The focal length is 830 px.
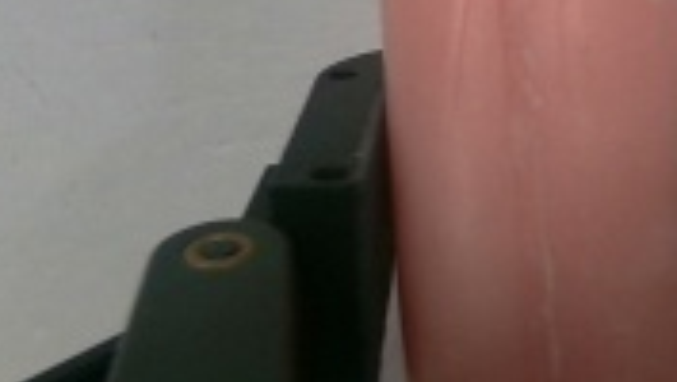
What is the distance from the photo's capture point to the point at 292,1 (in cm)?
13.0

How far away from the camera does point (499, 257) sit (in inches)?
3.00

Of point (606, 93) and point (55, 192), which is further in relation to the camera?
point (55, 192)

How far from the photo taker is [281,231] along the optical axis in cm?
8.1

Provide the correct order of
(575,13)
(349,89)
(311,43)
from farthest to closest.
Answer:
(311,43) > (349,89) > (575,13)

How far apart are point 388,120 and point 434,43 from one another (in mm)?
12

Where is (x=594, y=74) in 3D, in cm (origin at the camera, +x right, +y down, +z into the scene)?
(2.4, -1.1, 7.4)

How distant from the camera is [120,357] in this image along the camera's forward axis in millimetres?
67

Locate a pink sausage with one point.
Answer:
(548, 200)

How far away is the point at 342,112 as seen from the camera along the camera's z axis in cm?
9.3

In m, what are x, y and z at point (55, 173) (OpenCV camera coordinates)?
(-0.042, -0.003, 0.134)

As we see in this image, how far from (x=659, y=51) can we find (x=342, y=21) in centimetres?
6.3

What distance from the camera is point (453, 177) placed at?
78mm

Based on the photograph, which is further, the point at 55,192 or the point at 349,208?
the point at 55,192

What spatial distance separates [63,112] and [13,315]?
31 millimetres

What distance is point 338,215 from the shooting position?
0.079 metres

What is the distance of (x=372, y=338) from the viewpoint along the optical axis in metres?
0.085

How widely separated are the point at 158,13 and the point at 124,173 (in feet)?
0.083
